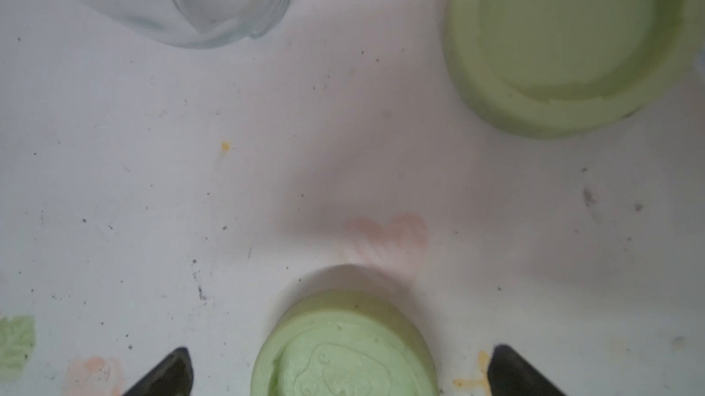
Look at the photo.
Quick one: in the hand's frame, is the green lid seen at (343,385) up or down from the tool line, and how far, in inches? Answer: 1.8 down
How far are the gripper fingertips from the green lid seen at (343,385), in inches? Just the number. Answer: 2.0
